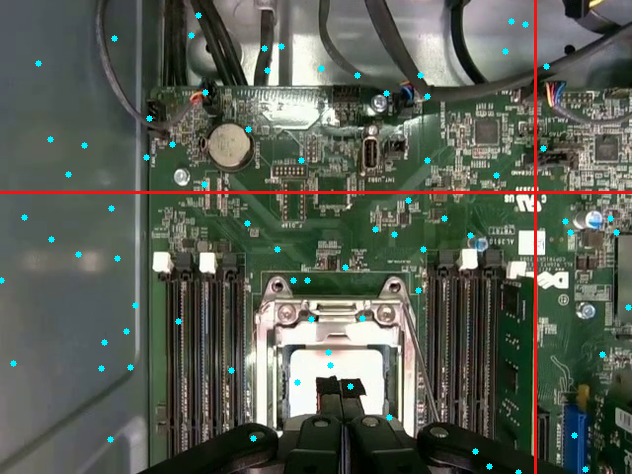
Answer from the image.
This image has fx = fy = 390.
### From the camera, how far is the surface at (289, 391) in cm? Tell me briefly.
18.0 cm or so.

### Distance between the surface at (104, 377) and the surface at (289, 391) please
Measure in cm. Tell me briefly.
Best guess: 7.8 cm.

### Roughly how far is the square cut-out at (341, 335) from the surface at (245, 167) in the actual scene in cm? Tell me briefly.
About 9.2 cm apart.

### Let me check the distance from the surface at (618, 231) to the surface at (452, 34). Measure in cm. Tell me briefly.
Somewhere around 12.6 cm.

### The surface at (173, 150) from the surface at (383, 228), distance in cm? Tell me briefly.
That's roughly 10.8 cm.

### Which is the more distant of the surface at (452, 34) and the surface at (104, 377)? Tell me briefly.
the surface at (452, 34)

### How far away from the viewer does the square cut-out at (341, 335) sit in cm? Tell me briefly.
18.2 cm from the camera.

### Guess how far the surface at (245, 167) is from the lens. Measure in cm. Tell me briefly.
The surface at (245, 167) sits about 18.8 cm away.

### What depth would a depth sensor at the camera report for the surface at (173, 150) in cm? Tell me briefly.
Estimated at 18.8 cm.

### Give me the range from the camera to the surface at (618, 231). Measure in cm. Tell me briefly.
Depth: 18.6 cm.

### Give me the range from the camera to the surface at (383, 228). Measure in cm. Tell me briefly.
Estimated at 18.7 cm.

